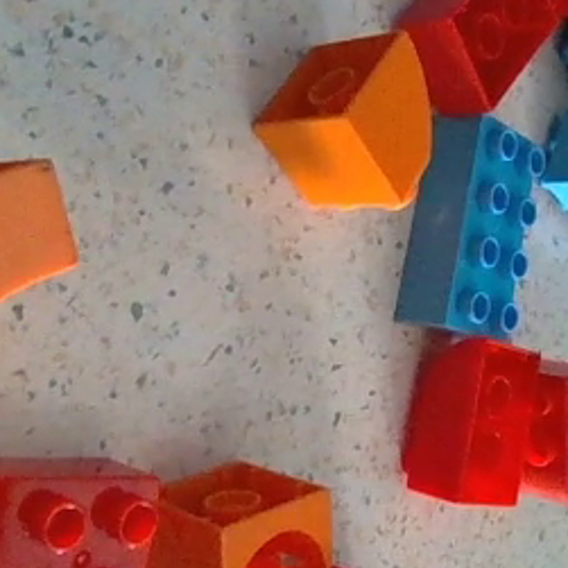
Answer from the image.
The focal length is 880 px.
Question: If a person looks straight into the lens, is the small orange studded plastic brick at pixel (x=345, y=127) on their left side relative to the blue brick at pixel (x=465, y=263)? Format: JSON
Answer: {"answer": "no"}

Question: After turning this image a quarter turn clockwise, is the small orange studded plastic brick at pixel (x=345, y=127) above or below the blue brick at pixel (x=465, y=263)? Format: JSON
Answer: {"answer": "above"}

